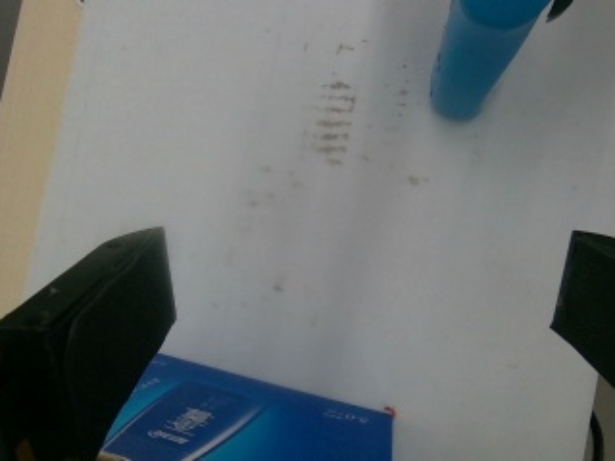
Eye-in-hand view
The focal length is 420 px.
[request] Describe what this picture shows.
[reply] Two dark gripper fingers frame a white surface with brownish smudges, with a blue cylindrical object at the top and a printed blue package at the bottom.
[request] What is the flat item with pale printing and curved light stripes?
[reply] A printed blue package
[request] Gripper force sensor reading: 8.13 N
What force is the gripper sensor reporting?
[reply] 8.13 N
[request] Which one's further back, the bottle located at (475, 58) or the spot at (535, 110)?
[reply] The spot at (535, 110)
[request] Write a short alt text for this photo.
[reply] A robot gripper's view of a scuffed white surface with two blue items near its edges.
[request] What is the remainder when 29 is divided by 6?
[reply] The remainder is 5.
